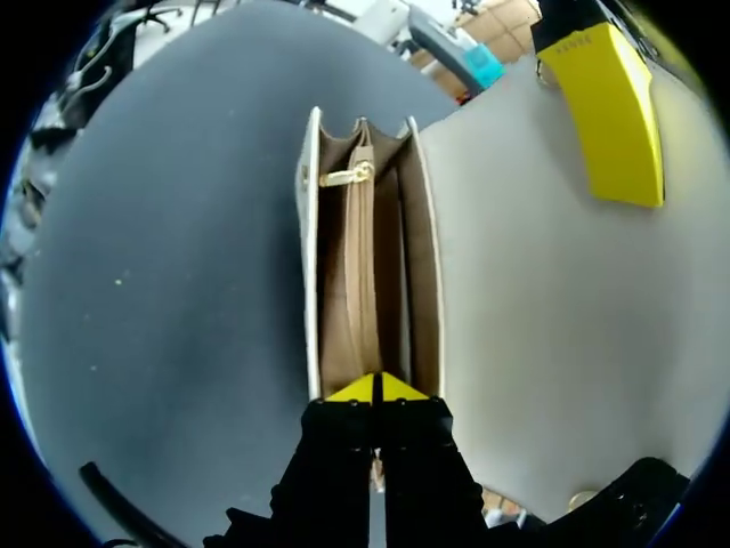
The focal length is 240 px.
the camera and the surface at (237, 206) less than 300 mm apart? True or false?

True

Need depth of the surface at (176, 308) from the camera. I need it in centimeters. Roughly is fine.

The depth is 14 cm.

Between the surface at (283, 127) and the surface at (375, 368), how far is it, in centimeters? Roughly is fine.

Looks like 25 cm.

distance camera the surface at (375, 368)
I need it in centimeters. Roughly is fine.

The depth is 11 cm.

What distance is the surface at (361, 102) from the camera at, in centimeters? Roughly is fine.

About 29 cm from the camera.

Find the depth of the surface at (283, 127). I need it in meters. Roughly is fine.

Depth: 0.21 m.

